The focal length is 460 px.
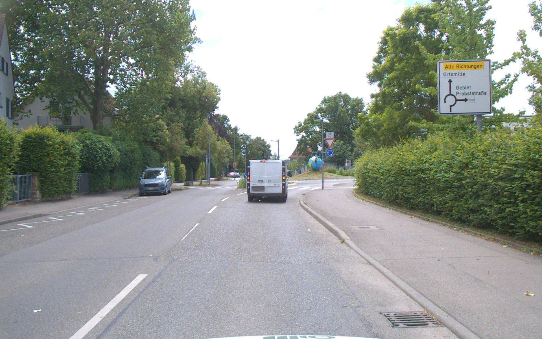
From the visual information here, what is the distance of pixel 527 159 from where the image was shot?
838 cm

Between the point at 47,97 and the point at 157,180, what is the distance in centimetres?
1819

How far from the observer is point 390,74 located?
22.3 m

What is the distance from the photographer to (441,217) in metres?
12.8

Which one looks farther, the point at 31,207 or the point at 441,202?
the point at 31,207

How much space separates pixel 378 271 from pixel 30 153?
59.2ft

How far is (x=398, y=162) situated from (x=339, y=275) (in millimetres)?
10915

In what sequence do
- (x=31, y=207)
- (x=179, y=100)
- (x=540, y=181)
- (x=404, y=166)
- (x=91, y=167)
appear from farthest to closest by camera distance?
1. (x=179, y=100)
2. (x=91, y=167)
3. (x=31, y=207)
4. (x=404, y=166)
5. (x=540, y=181)

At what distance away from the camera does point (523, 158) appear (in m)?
8.42

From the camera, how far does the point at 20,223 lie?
14.5 m

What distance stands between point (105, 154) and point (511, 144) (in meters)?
23.4

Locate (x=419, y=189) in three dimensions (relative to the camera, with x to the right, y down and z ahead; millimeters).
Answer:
(4572, 696, 14516)

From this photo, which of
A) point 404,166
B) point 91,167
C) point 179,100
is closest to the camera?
point 404,166

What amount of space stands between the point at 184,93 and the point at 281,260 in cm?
6399

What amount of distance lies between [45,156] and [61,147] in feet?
5.42

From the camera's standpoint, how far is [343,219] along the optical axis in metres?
13.1

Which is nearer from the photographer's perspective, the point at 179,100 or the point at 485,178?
the point at 485,178

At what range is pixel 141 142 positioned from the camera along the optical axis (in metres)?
41.4

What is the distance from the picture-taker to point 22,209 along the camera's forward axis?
17939 millimetres

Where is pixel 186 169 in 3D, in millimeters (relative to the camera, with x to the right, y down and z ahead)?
(-13519, 360, 69156)

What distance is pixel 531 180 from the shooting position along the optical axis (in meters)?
8.30

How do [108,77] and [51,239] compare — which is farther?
[108,77]

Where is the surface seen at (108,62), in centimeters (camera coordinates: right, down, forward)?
(-1372, -813, 3746)
